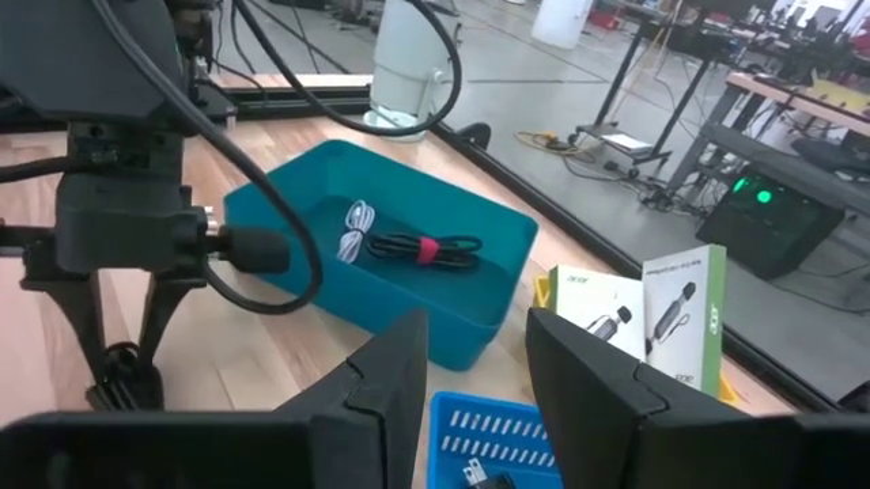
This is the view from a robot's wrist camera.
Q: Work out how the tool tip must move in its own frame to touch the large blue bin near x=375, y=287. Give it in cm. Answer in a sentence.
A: Measured from the fingertips in the gripper frame, the large blue bin near x=375, y=287 lies 6 cm to the left, 9 cm down and 21 cm forward.
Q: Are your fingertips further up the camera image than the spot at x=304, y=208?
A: No.
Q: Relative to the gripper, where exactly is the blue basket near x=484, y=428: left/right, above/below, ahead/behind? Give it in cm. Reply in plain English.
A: 2 cm to the right, 15 cm down and 13 cm forward, gripper frame.
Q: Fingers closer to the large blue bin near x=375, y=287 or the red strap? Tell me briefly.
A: The nearer one: the large blue bin.
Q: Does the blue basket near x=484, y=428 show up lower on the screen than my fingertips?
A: Yes.
